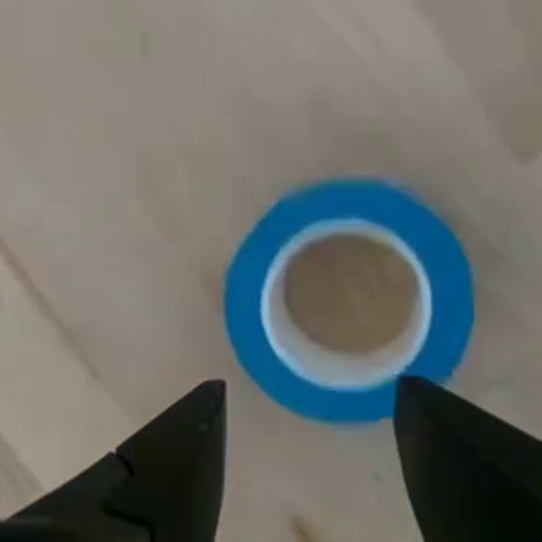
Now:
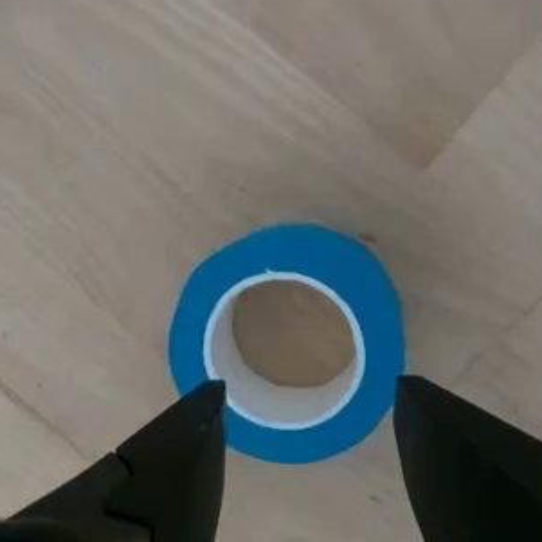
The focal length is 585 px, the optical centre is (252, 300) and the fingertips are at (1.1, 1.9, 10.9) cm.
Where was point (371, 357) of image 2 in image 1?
[433, 331]
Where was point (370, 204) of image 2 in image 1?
[460, 183]
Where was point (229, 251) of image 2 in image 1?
[309, 194]
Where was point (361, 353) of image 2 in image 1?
[424, 324]
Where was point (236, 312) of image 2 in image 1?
[293, 262]
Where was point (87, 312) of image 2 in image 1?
[140, 227]
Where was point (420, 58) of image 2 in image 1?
out of view
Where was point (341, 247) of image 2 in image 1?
[422, 217]
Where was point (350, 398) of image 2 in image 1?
[400, 370]
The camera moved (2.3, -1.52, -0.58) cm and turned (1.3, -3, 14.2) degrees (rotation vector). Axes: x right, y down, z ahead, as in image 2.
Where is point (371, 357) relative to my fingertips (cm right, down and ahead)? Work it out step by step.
Same point in image 1: (433, 331)
Lens distortion: small
Corrected for the turn = (433, 331) rotated by (-1.3, 3, -14.2) degrees = (471, 295)
Parallax in x = 471 - 371 = 100 px
Pixels from centre = 471 - 252 = 219 px
Depth = (focal length · move right - pixels from centre · move ahead) / parallax = (585 · 2.3 - 219 · (-0.58)) / 100 = (1345.5 - (-127.02)) / 100 = 1472.52 / 100 = 14.7 cm
Right of the camera = (x - centre x) · depth / focal length = (371 - 252) · 14.7 / 585 = 3.0 cm
Down from the camera = (y - centre y) · depth / focal length = (357 - 300) · 14.7 / 585 = 1.4 cm
From the fingertips = (right, down, depth) - fingertips = (3.0, 1.4, 14.7) - (1.1, 1.9, 10.9) = (1.9, -0.5, 3.8) cm
Would the fingertips close on that exact spot? no
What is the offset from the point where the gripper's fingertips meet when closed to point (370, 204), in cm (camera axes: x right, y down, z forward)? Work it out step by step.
Same point in image 1: (460, 183)
Lens distortion: small
Corrected for the turn = (460, 183) rotated by (-1.3, 3, -14.2) degrees = (459, 143)
Parallax in x = 459 - 370 = 89 px
Pixels from centre = 459 - 252 = 207 px
Depth = (focal length · move right - pixels from centre · move ahead) / parallax = (585 · 2.3 - 207 · (-0.58)) / 89 = (1345.5 - (-120.06)) / 89 = 1465.56 / 89 = 16.5 cm
Right of the camera = (x - centre x) · depth / focal length = (370 - 252) · 16.5 / 585 = 3.3 cm
Down from the camera = (y - centre y) · depth / focal length = (204 - 300) · 16.5 / 585 = -2.7 cm
From the fingertips = (right, down, depth) - fingertips = (3.3, -2.7, 16.5) - (1.1, 1.9, 10.9) = (2.2, -4.6, 5.6) cm
Would the fingertips close on that exact spot? no
